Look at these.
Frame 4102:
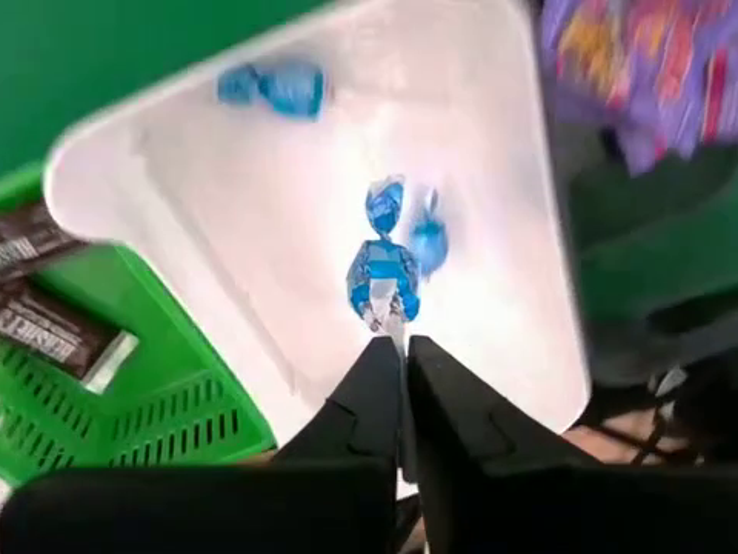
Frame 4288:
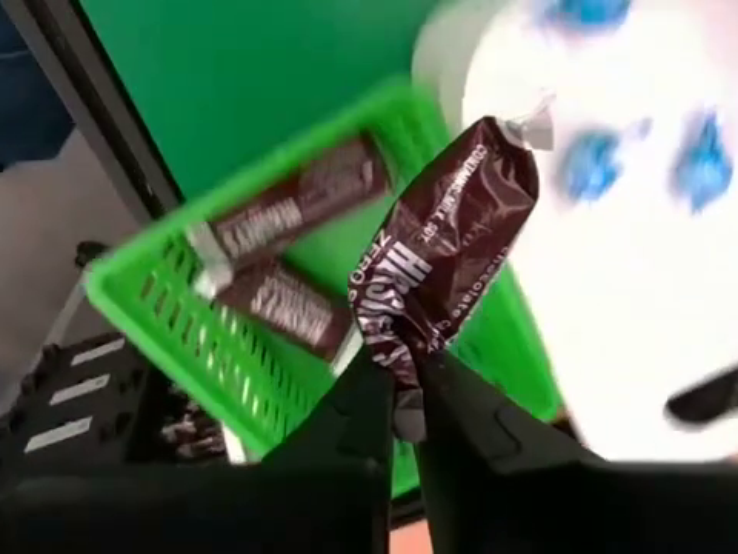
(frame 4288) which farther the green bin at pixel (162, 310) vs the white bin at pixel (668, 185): the white bin
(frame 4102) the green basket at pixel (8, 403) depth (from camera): 22.1 centimeters
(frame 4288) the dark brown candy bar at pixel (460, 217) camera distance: 9.0 centimeters
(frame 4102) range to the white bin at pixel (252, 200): 22.2 centimeters
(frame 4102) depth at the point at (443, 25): 19.1 centimeters
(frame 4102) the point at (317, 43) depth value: 19.2 centimeters
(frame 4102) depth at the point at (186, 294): 18.8 centimeters
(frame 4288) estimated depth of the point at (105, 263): 14.0 centimeters
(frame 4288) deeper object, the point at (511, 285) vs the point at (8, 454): the point at (8, 454)
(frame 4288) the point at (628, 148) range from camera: 21.0 centimeters
